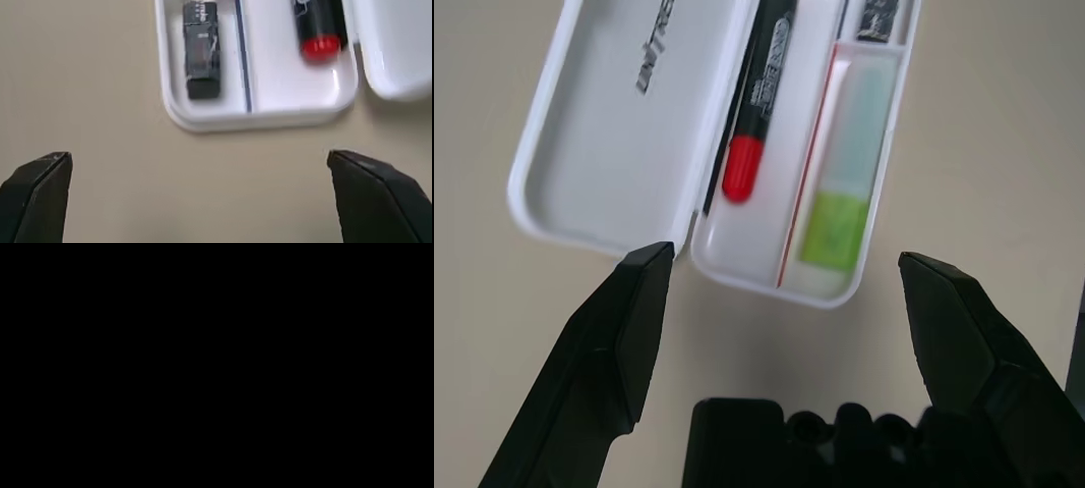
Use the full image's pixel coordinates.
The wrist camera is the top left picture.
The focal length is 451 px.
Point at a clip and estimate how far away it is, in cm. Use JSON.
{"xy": [201, 53], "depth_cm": 20.5}
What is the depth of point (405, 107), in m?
0.210
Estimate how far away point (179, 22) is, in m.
0.216
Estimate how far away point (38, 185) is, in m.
0.100
